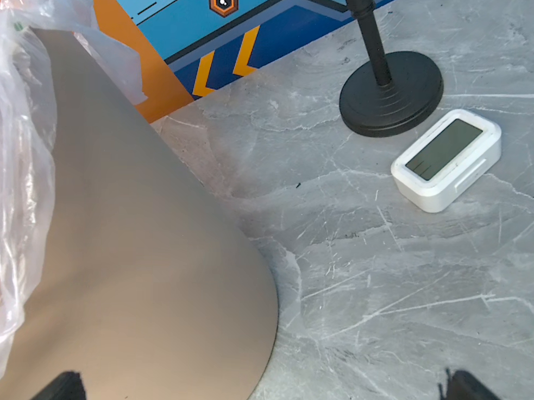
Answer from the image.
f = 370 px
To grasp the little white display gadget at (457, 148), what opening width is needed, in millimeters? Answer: 58 mm
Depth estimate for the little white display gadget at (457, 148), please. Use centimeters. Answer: 31.9 cm
